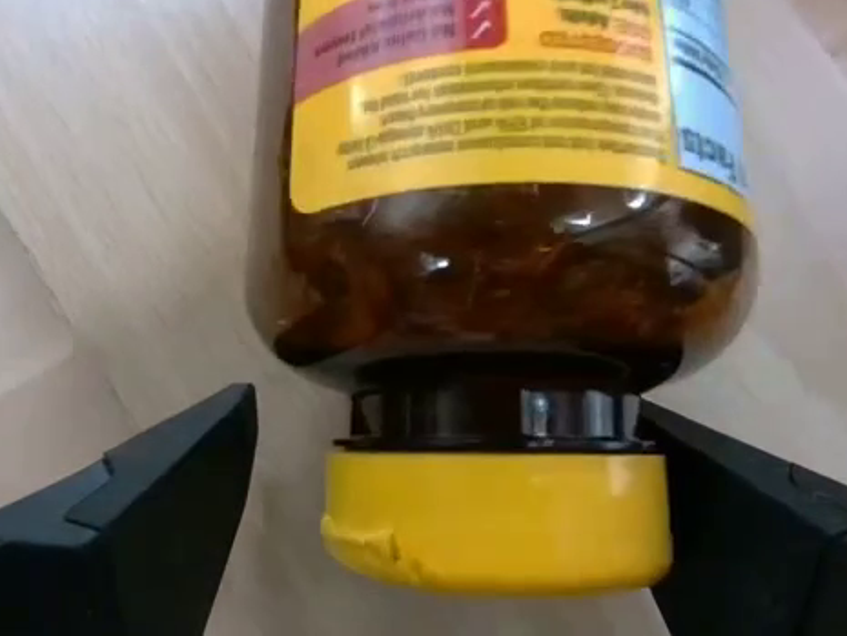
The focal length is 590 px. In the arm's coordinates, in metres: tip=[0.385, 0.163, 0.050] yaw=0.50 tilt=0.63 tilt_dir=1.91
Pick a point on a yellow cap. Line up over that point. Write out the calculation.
Yellow cap: pixel (465, 523)
Going straight down, the gripper lands at: (437, 415)
Error right in the image ~ -0.006 m (as if seen from straight overhead; perspective puts the point's pixel right of the landing spot)
Error up in the image ~ -0.016 m
Image right, in the arm's axes = (cos(yaw), sin(yaw)) = (cos(0.50), sin(0.50)) = (0.878, 0.479)
Image up, in the arm's axes = (-sin(yaw), cos(yaw)) = (-0.479, 0.878)
Move = error right * image right + error up * image up = -0.006 * (0.878, 0.479) + (-0.016) * (-0.479, 0.878) = (0.002, -0.017) m
Target = tip + move = (0.385, 0.163) + (0.002, -0.017) = (0.387, 0.146) m
Length of the move = sqrt(0.002**2 + (-0.017)**2) = 0.017 m
Lined up before the move (within 0.02 m)? 0.017 < 0.02, so yes
